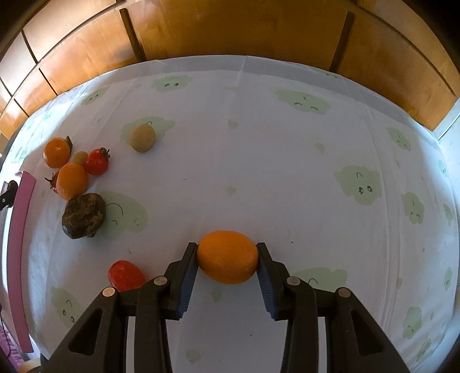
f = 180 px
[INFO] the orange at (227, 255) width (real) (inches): 1.5
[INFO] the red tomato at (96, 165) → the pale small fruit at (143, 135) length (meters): 0.056
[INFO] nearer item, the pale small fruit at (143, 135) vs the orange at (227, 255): orange
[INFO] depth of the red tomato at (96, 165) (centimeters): 13.7
